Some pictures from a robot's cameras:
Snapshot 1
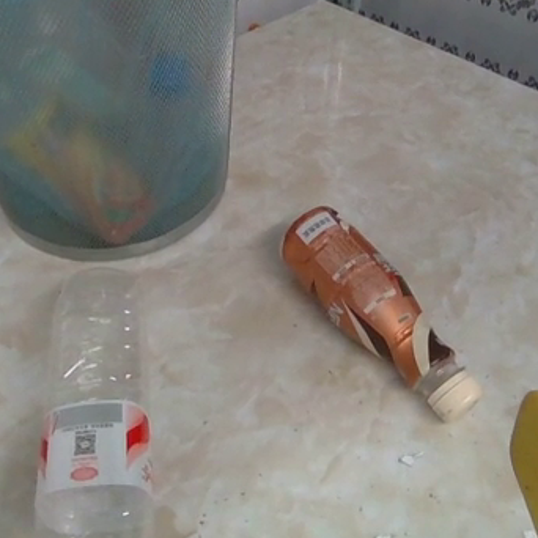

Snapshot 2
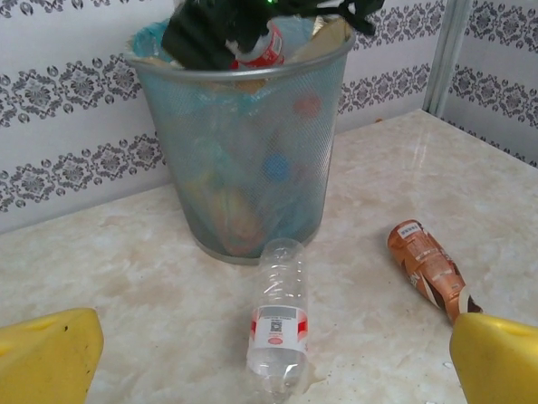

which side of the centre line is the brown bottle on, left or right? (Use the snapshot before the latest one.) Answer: right
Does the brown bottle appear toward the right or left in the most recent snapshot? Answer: right
